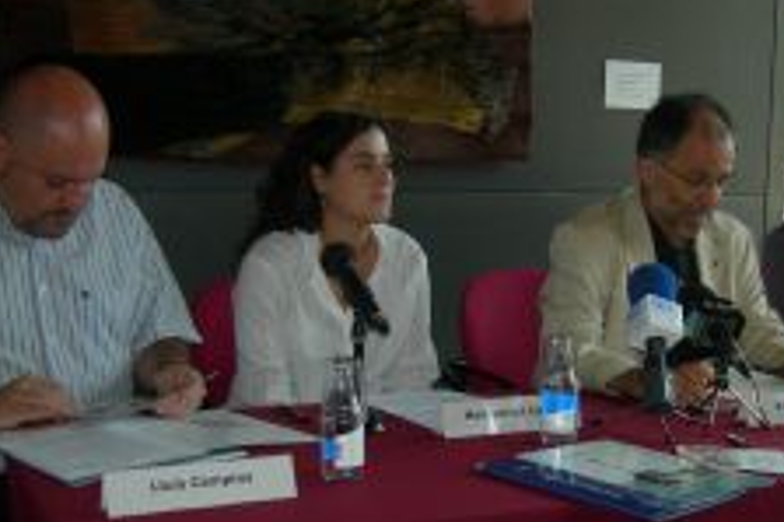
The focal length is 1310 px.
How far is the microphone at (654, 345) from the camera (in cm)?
245.0
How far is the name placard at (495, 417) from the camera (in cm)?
237.3
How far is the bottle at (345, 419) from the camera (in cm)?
199.4
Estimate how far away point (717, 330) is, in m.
2.06
